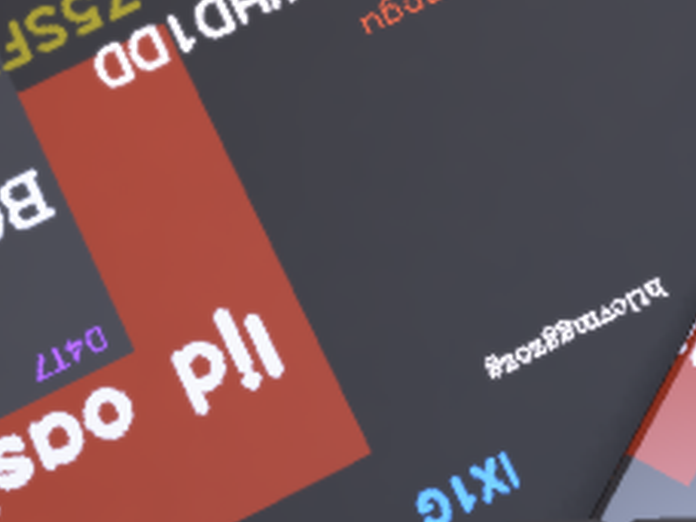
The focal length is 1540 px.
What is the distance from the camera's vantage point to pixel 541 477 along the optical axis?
209 millimetres

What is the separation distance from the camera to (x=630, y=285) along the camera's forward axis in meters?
0.212

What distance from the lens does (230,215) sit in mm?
222

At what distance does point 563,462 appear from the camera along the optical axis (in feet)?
0.686

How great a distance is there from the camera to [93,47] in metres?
0.230

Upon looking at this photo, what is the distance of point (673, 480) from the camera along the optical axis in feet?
0.467
